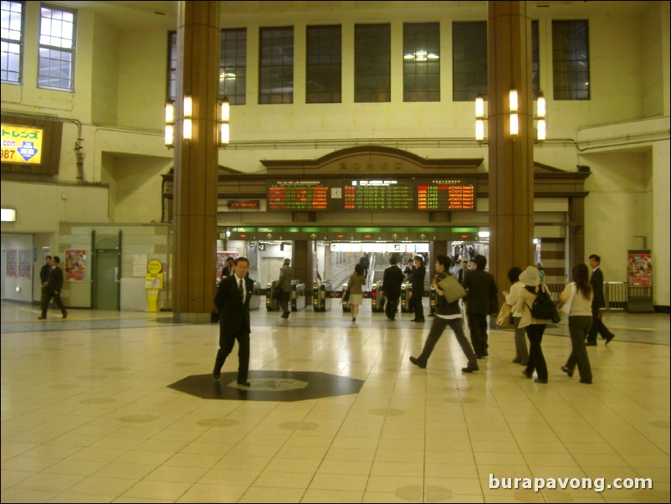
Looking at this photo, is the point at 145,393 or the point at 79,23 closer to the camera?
the point at 145,393

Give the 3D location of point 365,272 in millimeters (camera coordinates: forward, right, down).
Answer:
(22375, 1099, 758)

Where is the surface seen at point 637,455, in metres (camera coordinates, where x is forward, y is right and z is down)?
(4.74, 2.37, 1.59)

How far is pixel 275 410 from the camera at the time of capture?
632cm

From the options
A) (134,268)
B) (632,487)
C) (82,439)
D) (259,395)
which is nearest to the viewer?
(632,487)

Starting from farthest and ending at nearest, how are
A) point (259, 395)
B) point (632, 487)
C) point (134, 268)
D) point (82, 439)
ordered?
point (134, 268) > point (259, 395) > point (82, 439) > point (632, 487)

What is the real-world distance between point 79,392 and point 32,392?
53 cm

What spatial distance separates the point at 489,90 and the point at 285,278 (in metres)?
6.72

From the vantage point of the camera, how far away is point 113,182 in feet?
70.4

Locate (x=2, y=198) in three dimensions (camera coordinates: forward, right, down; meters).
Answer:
(2.74, -1.51, -0.24)

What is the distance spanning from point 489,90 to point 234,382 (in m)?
9.12

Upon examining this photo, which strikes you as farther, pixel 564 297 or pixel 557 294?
pixel 557 294

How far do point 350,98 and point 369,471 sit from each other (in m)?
18.4

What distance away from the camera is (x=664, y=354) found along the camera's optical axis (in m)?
2.56

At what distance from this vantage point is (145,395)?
6949 mm

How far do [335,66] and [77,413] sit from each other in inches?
698

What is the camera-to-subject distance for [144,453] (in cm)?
485

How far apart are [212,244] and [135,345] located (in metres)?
3.99

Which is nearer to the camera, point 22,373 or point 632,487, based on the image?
point 632,487

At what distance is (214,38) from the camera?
14.4 metres

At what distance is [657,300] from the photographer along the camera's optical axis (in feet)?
59.7

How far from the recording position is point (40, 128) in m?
18.6

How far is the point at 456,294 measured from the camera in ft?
27.4
